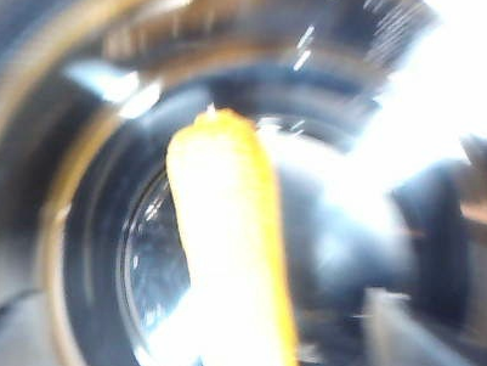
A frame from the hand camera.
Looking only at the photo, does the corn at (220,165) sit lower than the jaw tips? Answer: No.
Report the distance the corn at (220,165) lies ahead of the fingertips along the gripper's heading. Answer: That'd be 5.6 centimeters.
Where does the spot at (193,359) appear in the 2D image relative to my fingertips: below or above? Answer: The spot at (193,359) appears below the fingertips in the 2D image.
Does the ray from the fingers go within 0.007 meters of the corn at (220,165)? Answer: No
